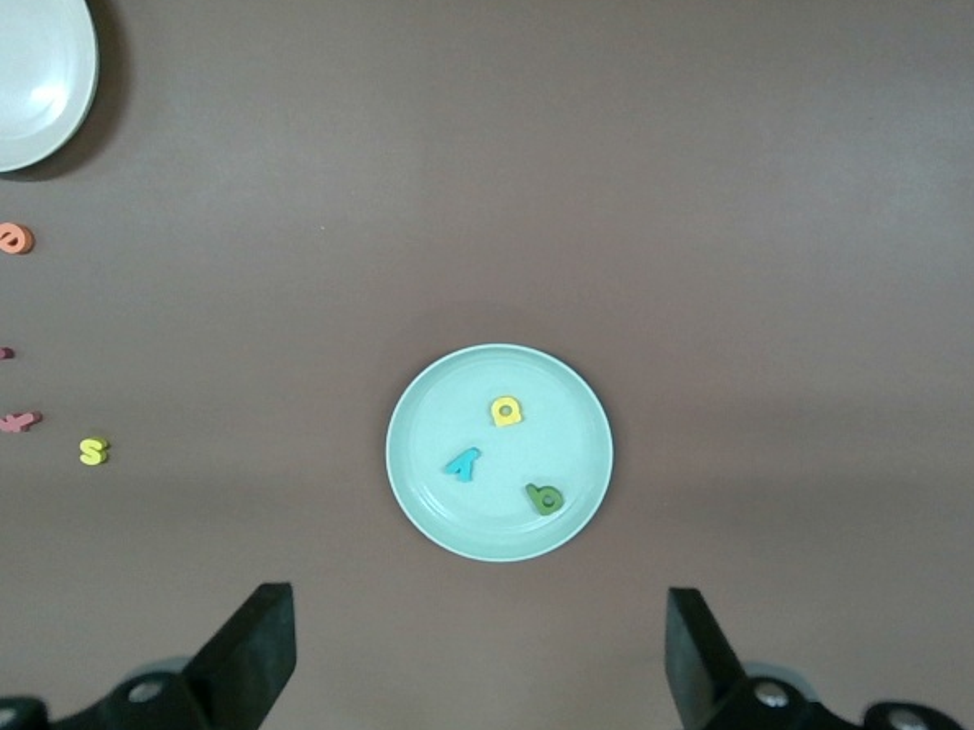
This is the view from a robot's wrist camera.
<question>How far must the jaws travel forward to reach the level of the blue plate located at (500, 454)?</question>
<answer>Around 0.406 m forward.</answer>
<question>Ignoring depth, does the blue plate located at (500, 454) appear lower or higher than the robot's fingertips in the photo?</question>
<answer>The blue plate located at (500, 454) is higher in the photo.</answer>
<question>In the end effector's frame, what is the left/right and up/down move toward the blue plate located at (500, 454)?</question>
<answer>Shift 0.011 m left and 0.063 m down.</answer>
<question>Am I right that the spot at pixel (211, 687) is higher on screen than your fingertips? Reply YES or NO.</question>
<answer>NO.</answer>
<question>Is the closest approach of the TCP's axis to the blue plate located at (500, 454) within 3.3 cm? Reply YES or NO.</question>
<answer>NO.</answer>
